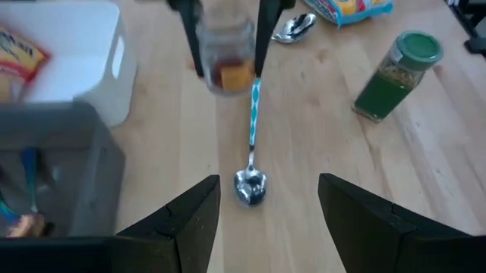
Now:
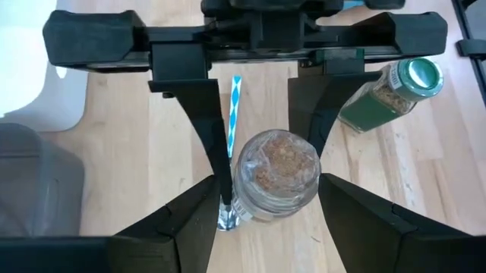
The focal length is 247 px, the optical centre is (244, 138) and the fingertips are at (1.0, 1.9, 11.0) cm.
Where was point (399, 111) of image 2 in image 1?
[408, 85]
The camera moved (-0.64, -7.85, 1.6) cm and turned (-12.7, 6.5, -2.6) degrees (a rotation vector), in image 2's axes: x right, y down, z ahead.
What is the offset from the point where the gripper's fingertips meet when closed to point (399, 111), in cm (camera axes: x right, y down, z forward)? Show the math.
Match in image 1: (408, 85)
Lens distortion: small
Corrected for the turn = (408, 85) rotated by (12.7, -6.5, 2.6) degrees = (383, 37)
Disparity in y = 37 − 111 = -74 px
Pixels from centre = 37 − 138 = -101 px
Depth = (focal length × move down − pixels from centre × move ahead) ÷ disparity = (247 × (-7.85) − (-101) × 1.6) ÷ (-74) = (-1938.95 − (-161.6)) ÷ (-74) = -1777.35 ÷ (-74) = 24.0 cm
Right of the camera ≈ 15.2 cm
Down from the camera ≈ -2.7 cm
Offset = (right, down, depth) − fingertips = (15.2, -2.7, 24.0) − (1.0, 1.9, 11.0) = (14.2, -4.6, 13.0) cm
If I closed now, would that point be between the fingertips? no
